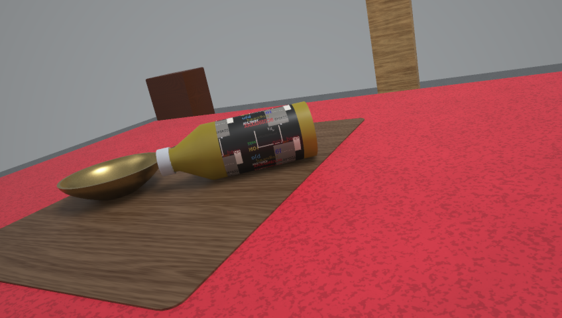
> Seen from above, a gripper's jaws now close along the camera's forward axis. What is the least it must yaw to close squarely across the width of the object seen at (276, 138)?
8 deg
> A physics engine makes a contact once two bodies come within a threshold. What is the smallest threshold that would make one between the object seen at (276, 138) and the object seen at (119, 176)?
0.7 cm
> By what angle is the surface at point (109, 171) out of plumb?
48 deg
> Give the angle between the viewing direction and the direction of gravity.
74 deg
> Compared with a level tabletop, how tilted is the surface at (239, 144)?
77 deg
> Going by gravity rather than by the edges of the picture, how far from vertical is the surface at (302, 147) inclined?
22 deg
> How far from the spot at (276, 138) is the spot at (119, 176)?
22.2 cm
